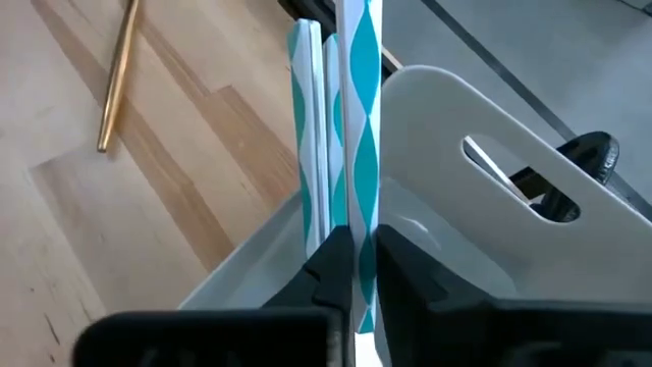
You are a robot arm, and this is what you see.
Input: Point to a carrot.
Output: I don't see the carrot anywhere in the frame.
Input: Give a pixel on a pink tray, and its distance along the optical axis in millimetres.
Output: This image doesn't seem to have a pink tray in it.
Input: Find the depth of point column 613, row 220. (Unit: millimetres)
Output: Depth: 129 millimetres.
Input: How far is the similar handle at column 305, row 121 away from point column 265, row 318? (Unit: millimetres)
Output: Looks like 91 millimetres.
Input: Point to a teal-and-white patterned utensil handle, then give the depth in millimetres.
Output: column 359, row 112, 87 millimetres
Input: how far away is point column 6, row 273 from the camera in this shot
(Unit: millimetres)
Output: Point column 6, row 273 sits about 149 millimetres away.
